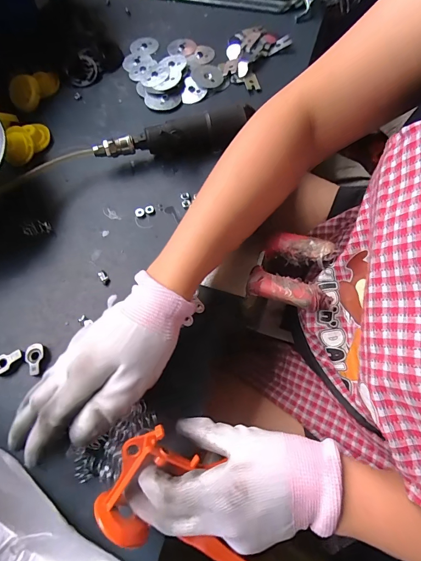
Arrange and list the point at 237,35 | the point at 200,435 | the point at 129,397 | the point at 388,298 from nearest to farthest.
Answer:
the point at 388,298
the point at 129,397
the point at 200,435
the point at 237,35

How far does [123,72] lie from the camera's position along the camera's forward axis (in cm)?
48.7

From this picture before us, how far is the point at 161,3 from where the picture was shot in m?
0.559

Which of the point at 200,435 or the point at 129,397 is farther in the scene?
the point at 200,435

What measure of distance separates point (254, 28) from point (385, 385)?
0.563m

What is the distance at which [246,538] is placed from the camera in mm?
223

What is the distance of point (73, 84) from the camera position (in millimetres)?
476

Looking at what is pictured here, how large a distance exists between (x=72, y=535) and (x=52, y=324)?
0.177 m

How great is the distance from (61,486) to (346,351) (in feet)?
0.895

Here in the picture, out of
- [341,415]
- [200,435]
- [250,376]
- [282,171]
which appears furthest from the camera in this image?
[250,376]

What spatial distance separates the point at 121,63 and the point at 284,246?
0.410 meters

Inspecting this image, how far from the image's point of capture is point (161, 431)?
0.811 ft

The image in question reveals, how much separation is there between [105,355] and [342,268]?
0.733 feet

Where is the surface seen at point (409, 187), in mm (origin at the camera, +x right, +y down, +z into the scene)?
(130, -62, 210)

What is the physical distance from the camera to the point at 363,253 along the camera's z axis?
301 millimetres

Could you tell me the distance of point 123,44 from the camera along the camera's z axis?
502mm

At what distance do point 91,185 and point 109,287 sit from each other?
0.497 ft

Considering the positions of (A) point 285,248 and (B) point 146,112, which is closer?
(A) point 285,248

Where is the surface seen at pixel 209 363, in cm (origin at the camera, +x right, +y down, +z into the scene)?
(-0.2, 10.5, 42.7)

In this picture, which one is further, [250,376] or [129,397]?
[250,376]

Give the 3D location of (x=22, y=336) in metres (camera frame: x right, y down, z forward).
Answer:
(-0.190, 0.055, 0.335)

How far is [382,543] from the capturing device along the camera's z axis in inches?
9.50

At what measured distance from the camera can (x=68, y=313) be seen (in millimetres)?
343
